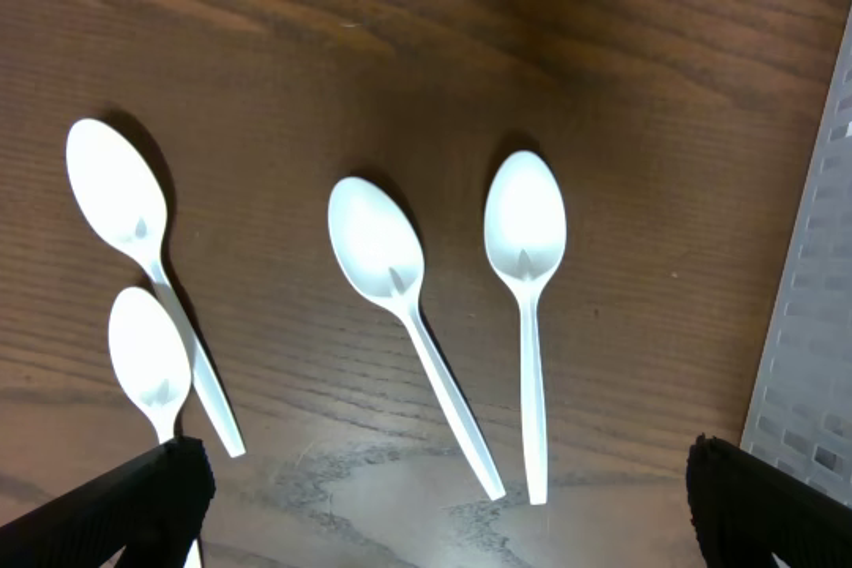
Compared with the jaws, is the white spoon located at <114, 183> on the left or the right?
left
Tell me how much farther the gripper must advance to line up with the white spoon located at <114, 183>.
15.6 cm
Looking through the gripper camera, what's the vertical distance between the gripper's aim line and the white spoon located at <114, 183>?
1.2 cm up
